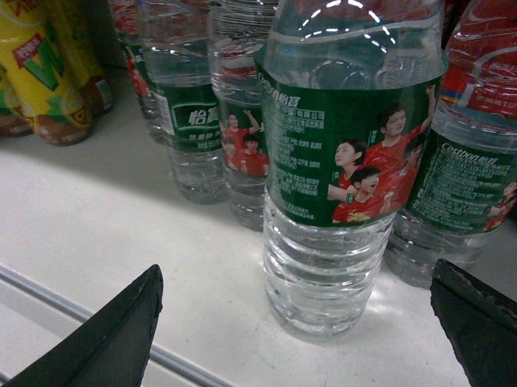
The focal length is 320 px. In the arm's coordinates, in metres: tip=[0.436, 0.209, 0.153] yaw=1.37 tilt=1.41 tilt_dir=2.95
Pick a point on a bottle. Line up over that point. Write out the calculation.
Bottle: pixel (464, 193)
Going straight down, the gripper lands: below the image
Error right in the image ≈ 0.092 m
Error up in the image ≈ 0.068 m
Image right, in the arm's axes = (cos(yaw), sin(yaw)) = (cos(1.37), sin(1.37)) = (0.199, 0.980)
Image up, in the arm's axes = (-sin(yaw), cos(yaw)) = (-0.980, 0.199)
Move = error right × image right + error up × image up = 0.092 × (0.199, 0.980) + 0.068 × (-0.980, 0.199) = (-0.048, 0.104) m
New position = tip + move = (0.436, 0.209) + (-0.048, 0.104) = (0.388, 0.313) m
Distance to move = √((-0.048)² + 0.104²) = 0.115 m
Lined up already (within 0.02 m)? 0.115 ≥ 0.02, so no
